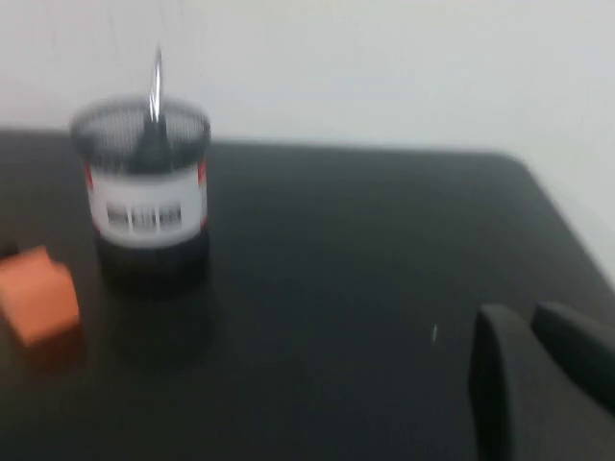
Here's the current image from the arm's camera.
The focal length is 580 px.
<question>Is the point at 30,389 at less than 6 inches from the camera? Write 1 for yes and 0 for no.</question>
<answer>0</answer>
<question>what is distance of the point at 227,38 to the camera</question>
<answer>22.2 inches</answer>
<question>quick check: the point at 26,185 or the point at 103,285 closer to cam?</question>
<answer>the point at 103,285</answer>
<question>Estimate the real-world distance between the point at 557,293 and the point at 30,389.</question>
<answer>13.6 inches</answer>
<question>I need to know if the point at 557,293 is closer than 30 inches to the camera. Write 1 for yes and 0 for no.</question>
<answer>1</answer>
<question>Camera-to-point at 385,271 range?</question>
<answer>16.8 inches</answer>
